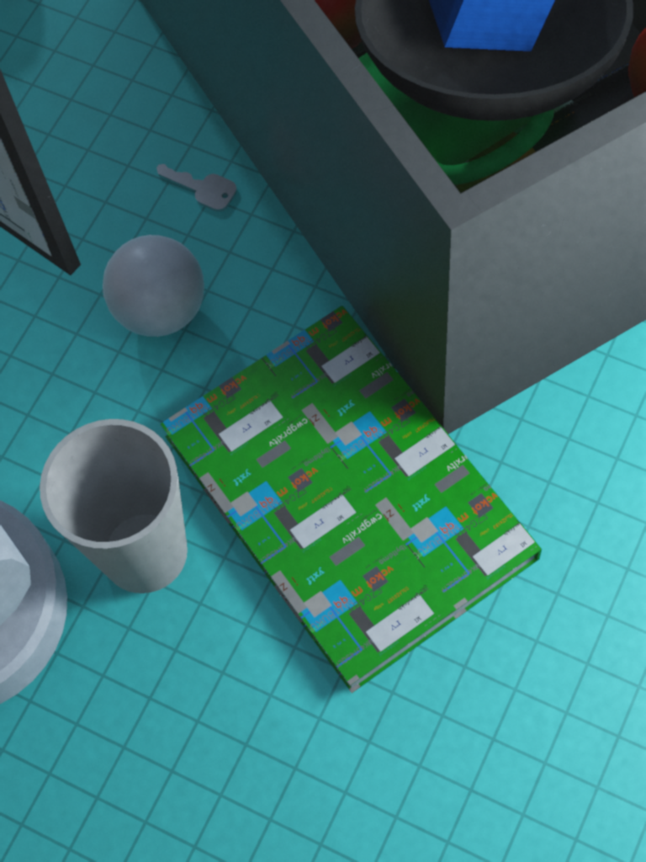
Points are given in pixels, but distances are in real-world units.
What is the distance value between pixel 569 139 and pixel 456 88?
4.67 inches

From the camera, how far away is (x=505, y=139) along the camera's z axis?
2.696 ft

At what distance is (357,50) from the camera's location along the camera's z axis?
89.8cm

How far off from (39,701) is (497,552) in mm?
251

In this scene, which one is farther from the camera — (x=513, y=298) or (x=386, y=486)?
(x=386, y=486)

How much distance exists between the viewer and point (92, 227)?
0.893 meters

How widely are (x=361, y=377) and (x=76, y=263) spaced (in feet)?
0.560

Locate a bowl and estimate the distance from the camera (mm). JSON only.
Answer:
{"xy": [490, 70], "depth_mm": 749}

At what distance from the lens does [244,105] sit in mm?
848

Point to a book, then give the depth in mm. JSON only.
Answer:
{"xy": [350, 497], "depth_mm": 796}

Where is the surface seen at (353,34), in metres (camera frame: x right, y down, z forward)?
(0.017, -0.219, 0.827)

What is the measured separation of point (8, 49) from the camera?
94.9cm

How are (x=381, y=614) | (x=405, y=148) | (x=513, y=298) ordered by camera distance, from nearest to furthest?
(x=405, y=148) → (x=513, y=298) → (x=381, y=614)

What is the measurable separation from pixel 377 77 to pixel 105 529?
278 mm

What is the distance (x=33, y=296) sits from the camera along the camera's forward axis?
0.877 m

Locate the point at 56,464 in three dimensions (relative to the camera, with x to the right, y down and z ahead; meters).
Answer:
(-0.129, 0.016, 0.726)

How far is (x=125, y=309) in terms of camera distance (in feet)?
2.697

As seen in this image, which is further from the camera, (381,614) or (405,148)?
(381,614)

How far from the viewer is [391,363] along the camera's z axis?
0.846 m
